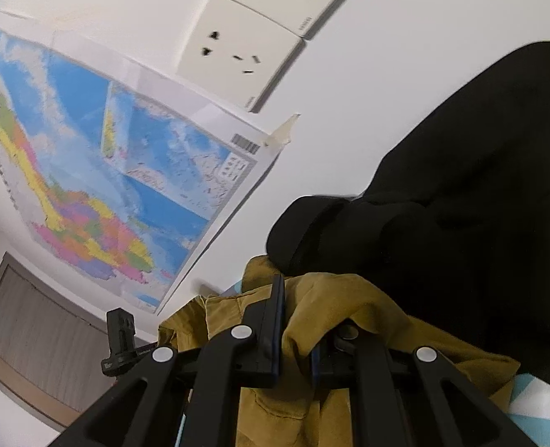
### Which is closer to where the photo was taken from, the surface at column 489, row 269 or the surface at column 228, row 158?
the surface at column 489, row 269

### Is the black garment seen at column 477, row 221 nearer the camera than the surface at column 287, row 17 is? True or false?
true

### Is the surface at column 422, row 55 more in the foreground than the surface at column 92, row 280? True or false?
true

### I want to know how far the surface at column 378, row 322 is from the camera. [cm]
7.7 centimeters

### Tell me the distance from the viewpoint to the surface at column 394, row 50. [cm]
14.1 centimeters

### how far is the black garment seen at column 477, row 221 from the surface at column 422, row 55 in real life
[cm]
12.6 centimeters

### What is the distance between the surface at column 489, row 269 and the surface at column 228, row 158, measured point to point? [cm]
24.8 centimeters

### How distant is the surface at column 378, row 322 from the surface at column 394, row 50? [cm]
18.1 centimeters

